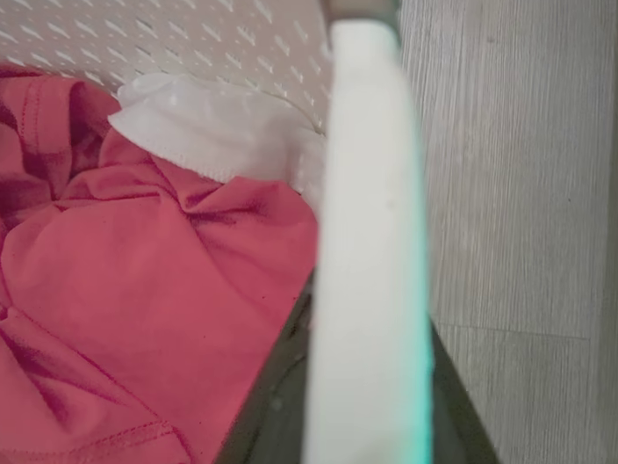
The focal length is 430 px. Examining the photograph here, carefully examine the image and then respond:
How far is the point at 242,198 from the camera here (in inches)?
6.33

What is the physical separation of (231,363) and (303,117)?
0.10m

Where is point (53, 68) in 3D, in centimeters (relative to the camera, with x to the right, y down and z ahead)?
(-10.7, -6.9, 18.4)

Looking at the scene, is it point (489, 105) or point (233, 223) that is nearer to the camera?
point (233, 223)

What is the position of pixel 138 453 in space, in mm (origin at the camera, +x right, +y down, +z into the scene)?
(-56, 73, 154)

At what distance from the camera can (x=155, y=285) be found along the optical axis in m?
0.16

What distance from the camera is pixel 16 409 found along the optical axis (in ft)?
0.48

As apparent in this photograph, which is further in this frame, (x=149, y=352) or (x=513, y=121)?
(x=513, y=121)

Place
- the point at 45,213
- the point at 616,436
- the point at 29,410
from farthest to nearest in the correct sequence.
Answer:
the point at 616,436, the point at 45,213, the point at 29,410

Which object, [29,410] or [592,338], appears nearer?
[29,410]

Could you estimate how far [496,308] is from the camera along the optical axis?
35.5cm

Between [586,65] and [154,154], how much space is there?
0.38 metres

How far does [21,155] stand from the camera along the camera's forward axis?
0.18 meters

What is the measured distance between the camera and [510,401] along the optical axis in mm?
345

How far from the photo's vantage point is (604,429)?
32.8 cm

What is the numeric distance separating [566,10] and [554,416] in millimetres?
357

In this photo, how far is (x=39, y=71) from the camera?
186mm

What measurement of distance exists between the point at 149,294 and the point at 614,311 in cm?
35.3

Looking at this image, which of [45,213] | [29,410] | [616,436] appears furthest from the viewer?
[616,436]

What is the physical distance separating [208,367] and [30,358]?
0.06 metres

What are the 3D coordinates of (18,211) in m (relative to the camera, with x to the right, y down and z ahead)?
(-0.119, -0.009, 0.187)

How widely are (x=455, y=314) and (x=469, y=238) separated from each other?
0.07 metres

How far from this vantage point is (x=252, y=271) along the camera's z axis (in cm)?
15.8
